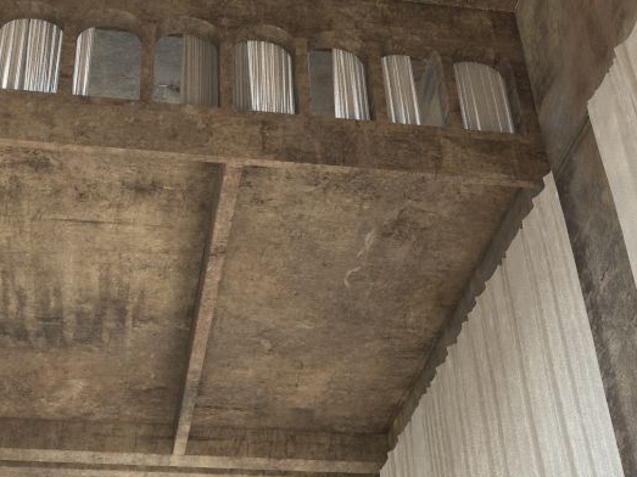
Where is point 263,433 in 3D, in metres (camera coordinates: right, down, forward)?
(-0.91, 3.24, 17.55)

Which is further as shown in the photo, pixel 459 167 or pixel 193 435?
pixel 193 435

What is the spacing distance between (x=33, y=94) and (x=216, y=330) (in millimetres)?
4962

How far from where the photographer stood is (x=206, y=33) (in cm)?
1263

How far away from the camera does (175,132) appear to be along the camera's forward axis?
11384 millimetres

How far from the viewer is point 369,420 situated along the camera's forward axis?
17.6 metres

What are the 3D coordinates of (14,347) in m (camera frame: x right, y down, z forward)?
(-4.38, 1.57, 15.16)

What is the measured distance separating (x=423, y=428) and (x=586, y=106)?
5.94 meters

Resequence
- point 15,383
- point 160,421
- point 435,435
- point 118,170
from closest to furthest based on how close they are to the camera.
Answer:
1. point 118,170
2. point 435,435
3. point 15,383
4. point 160,421

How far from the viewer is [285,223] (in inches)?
520

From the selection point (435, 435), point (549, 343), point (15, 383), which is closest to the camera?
point (549, 343)

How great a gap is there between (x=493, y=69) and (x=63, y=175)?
539 cm

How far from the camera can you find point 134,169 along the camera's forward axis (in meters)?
12.3

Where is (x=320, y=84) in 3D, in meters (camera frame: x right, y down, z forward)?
(0.03, -2.45, 17.34)

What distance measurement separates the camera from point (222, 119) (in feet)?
38.1

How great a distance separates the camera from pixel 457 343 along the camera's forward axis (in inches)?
561

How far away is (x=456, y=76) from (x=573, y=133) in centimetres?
216

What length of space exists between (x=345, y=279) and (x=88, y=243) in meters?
3.40

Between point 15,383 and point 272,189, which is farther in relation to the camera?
point 15,383

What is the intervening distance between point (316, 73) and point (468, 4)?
13.5 ft

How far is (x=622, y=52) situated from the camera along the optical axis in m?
10.1

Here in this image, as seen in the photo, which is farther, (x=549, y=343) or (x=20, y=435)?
(x=20, y=435)

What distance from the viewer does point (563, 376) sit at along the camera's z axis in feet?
35.6
